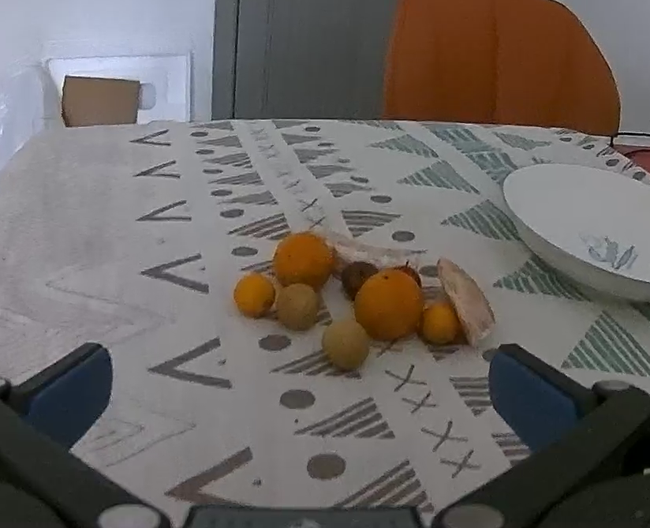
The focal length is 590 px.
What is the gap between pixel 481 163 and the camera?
0.582 m

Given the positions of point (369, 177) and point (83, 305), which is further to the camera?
point (369, 177)

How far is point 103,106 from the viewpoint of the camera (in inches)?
65.17

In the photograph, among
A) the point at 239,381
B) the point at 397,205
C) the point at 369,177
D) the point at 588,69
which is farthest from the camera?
the point at 588,69

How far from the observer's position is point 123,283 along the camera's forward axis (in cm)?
36.1

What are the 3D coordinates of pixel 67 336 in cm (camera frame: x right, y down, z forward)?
(-14.7, 4.4, 31.3)

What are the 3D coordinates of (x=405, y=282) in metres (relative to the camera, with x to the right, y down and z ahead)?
(0.048, 0.011, 0.345)

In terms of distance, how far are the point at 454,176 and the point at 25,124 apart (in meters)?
1.368

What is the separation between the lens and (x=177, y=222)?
430 mm

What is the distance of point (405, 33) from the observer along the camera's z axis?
84.6cm

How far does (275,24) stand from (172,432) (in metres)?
1.654

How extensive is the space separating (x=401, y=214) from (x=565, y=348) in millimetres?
180

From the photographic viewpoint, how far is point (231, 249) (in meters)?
0.406

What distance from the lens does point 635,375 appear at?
32.9cm

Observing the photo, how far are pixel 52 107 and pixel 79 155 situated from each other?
1204 millimetres

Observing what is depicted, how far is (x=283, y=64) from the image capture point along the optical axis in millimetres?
1777

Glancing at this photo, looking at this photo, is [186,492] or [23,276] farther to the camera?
[23,276]

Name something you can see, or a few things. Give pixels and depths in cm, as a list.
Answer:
- empty white bowl (617,241): 46.9 cm
- orange chair (498,62): 95.7 cm
